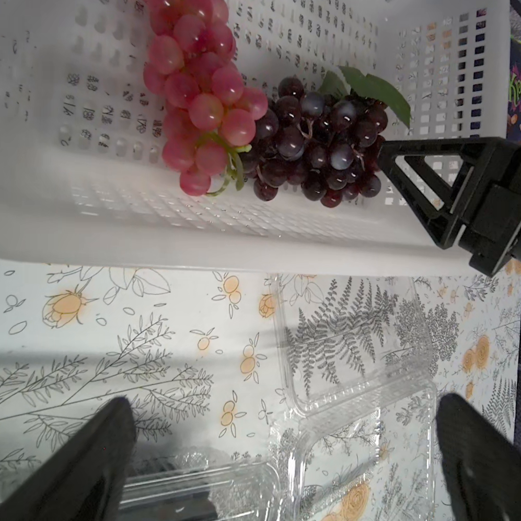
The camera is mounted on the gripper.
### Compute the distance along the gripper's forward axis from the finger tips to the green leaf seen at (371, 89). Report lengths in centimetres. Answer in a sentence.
Along the gripper's pointing direction, the green leaf seen at (371, 89) lies ahead of the fingertips by 21.4 centimetres.

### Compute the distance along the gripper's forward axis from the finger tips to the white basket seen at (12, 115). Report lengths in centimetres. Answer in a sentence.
Along the gripper's pointing direction, the white basket seen at (12, 115) lies ahead of the fingertips by 12.0 centimetres.

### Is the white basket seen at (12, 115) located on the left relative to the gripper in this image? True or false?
True

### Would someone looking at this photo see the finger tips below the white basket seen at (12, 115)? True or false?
True.

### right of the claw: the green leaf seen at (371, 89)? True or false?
True

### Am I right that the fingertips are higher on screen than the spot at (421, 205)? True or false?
False.

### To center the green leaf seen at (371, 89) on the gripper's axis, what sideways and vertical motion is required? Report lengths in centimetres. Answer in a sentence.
The sideways and vertical offset from the gripper's axis to the green leaf seen at (371, 89) is 6.9 centimetres right and 4.4 centimetres up.

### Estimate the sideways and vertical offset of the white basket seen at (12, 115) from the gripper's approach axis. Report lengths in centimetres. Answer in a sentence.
In the gripper frame, pointing the fingers straight at the white basket seen at (12, 115) calls for a shift of 13.8 centimetres left and 4.7 centimetres up.

